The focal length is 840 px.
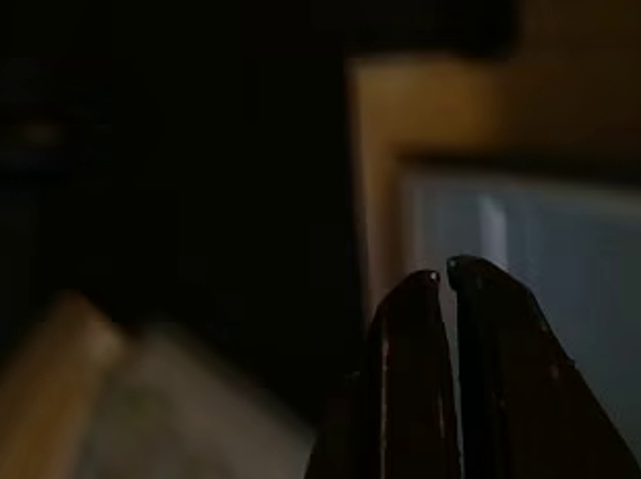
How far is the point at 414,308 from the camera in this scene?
84 mm

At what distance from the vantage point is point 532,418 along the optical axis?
0.078 meters

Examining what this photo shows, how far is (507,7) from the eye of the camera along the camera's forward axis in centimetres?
84.0

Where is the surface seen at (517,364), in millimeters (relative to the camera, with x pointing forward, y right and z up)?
(80, 19, -12)

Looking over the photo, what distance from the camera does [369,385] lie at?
0.081m

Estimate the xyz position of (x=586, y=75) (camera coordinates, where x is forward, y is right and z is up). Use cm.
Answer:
(86.0, 28.1, 17.4)

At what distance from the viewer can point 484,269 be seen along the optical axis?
89 mm

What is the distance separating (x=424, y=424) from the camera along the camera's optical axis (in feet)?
0.266

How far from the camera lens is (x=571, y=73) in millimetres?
859

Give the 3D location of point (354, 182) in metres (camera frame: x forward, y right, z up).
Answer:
(0.831, 0.035, 0.057)

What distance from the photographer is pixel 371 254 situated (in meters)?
0.838

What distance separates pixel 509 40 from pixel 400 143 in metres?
0.160

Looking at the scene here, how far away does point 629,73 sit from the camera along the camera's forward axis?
86.4 cm
